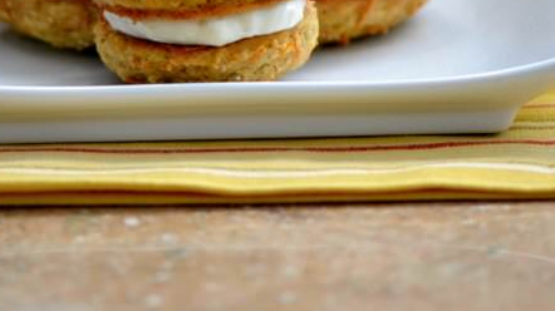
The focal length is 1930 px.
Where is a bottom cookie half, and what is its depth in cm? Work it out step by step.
Position in the image: (209, 58)
Opposite edges: (103, 60), (312, 50)
Span in pixels = √((312 - 103)² + (60 - 50)²) = 209 px
Physical span ≈ 5.6 cm
Depth = focal length × physical span / span in pixels = 1930 × 5.6 / 209 = 51.7 cm
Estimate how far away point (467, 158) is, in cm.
49.2
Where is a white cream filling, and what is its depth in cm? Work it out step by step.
Position in the image: (215, 25)
Opposite edges: (117, 30), (303, 15)
Span in pixels = √((303 - 117)² + (30 - 15)²) = 187 px
Physical span ≈ 5.0 cm
Depth = focal length × physical span / span in pixels = 1930 × 5.0 / 187 = 51.6 cm
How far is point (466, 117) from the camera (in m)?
0.508
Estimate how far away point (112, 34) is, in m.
0.530
